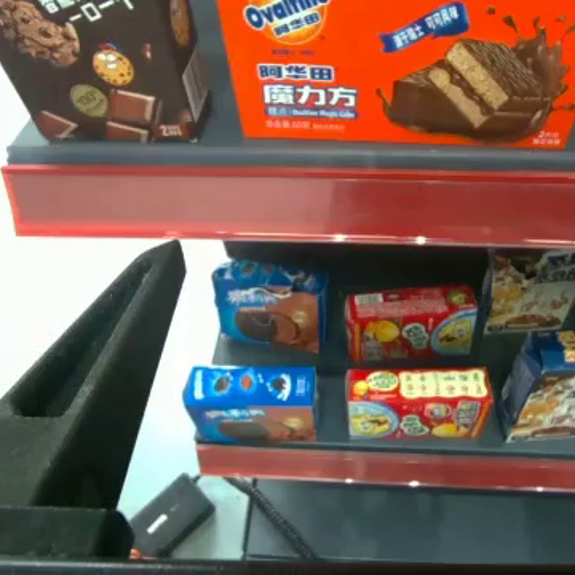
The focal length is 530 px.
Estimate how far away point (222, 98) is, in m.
0.271
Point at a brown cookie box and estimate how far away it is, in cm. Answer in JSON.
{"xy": [98, 56], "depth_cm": 22.2}
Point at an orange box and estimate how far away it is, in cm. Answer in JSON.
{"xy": [371, 71], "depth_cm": 22.9}
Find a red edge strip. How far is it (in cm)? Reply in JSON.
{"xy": [417, 470], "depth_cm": 54.3}
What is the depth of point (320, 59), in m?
0.227
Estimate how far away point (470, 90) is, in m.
0.233
